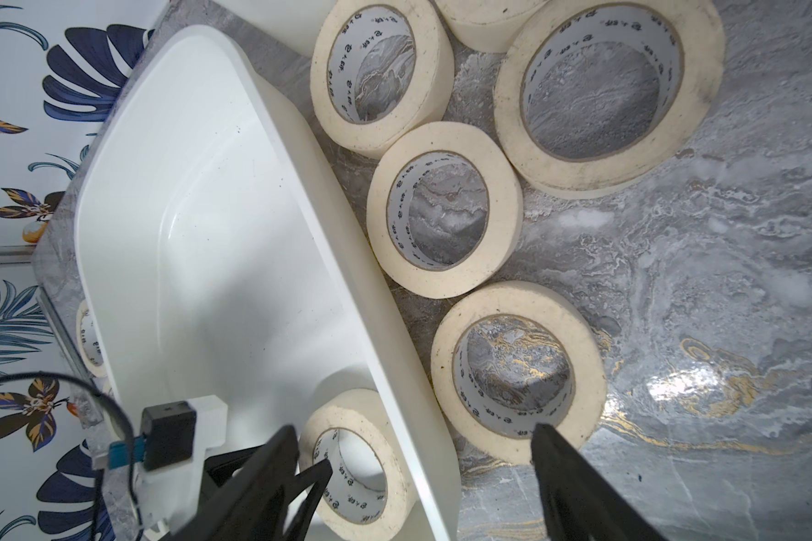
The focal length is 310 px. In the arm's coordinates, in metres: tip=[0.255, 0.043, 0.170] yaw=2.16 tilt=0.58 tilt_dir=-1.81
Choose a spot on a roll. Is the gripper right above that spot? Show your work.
Roll: at (672, 29)
Going straight down, the gripper lands at: (504, 329)
Error right in the picture ≈ 0.090 m
Error up in the picture ≈ 0.166 m
Picture right, in the arm's axes = (cos(yaw), sin(yaw)) = (cos(2.16), sin(2.16)) = (-0.556, 0.831)
Picture up, in the arm's axes = (-sin(yaw), cos(yaw)) = (-0.831, -0.556)
Move = error right · picture right + error up · picture up = 0.090 · (-0.556, 0.831) + 0.166 · (-0.831, -0.556) = (-0.188, -0.018) m
New position = tip + move = (0.255, 0.043) + (-0.188, -0.018) = (0.067, 0.025) m
Length of the move = √((-0.188)² + (-0.018)²) = 0.189 m
Lined up (within 0.02 m)? 0.189 ≥ 0.02, so no
